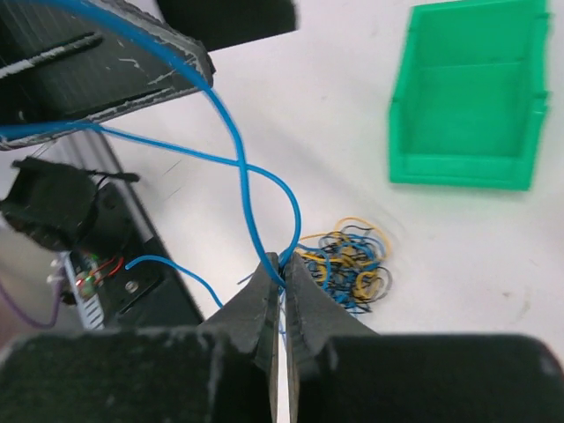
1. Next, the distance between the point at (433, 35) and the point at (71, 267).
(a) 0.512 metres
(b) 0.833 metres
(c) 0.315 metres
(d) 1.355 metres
a
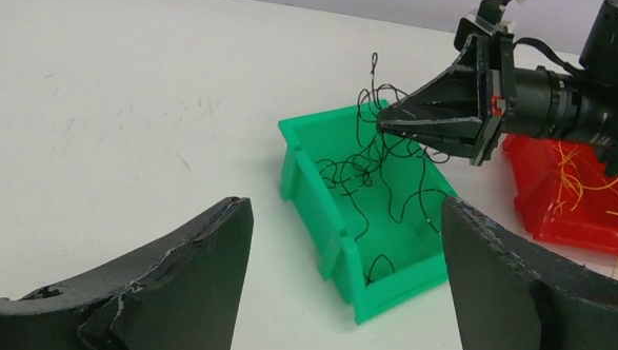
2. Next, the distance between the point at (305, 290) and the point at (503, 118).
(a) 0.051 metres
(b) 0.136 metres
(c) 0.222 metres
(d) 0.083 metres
c
